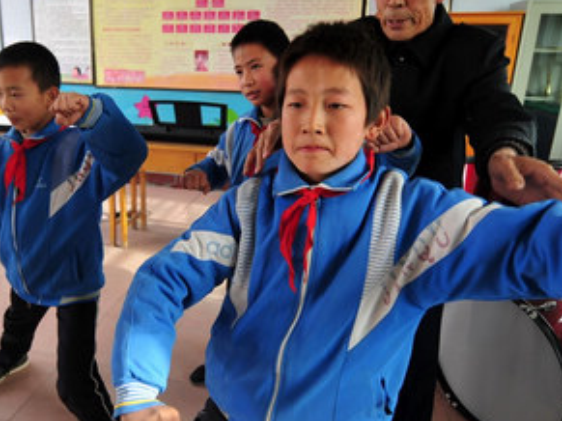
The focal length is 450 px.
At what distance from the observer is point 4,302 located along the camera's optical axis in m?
2.51

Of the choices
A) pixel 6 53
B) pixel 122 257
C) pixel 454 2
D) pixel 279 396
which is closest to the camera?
pixel 279 396

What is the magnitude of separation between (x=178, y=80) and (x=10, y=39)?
83.6 inches

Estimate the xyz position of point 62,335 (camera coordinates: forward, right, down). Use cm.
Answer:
(141, -73, 41)

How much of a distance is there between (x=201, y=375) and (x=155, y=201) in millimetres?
2730

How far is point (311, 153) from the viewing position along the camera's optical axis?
34.1 inches

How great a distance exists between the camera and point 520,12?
13.0 ft

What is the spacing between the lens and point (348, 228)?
0.89 m

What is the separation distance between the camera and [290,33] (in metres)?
4.46

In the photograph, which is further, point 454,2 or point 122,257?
point 454,2

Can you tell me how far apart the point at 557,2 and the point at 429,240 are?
396 cm

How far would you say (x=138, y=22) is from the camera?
4532 mm

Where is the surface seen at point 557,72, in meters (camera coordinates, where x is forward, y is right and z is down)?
(4.16, 2.24, -1.17)

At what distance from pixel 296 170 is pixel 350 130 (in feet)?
0.42

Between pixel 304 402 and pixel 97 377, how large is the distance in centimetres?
90

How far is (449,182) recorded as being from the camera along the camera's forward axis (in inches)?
57.3

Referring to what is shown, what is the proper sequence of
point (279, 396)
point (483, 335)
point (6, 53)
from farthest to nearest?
point (483, 335)
point (6, 53)
point (279, 396)

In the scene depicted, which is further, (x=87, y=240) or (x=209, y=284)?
(x=87, y=240)

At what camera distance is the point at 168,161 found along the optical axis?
3298 millimetres

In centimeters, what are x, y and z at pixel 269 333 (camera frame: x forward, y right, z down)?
(91, -3, 24)

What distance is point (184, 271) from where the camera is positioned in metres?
0.87

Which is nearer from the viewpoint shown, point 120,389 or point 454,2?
point 120,389

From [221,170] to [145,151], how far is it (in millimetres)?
359
